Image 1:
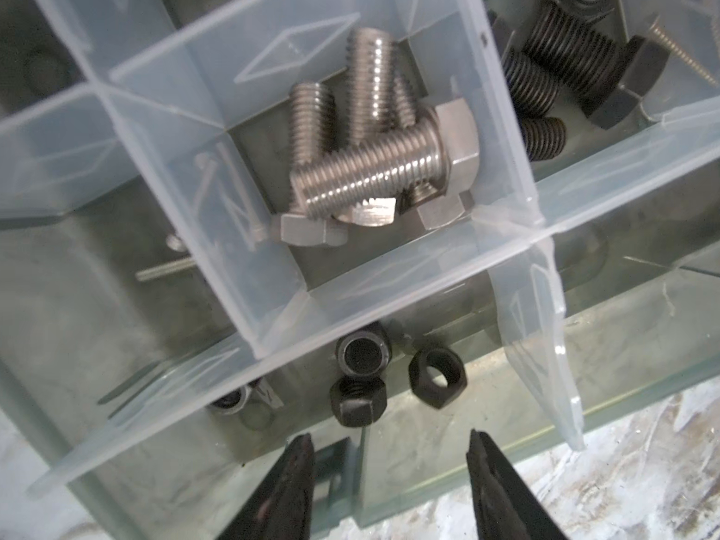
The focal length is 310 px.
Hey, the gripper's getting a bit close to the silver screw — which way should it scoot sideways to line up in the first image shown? right
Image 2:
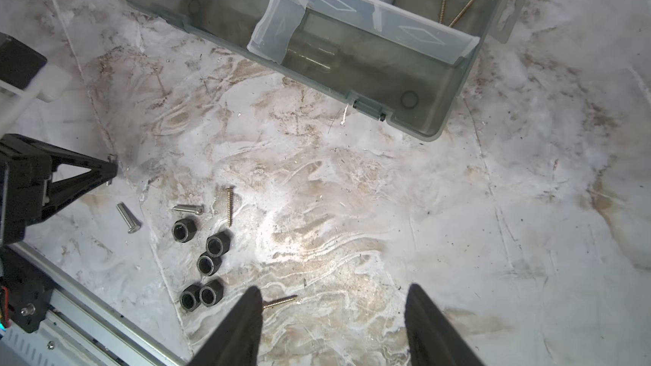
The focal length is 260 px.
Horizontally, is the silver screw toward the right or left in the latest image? left
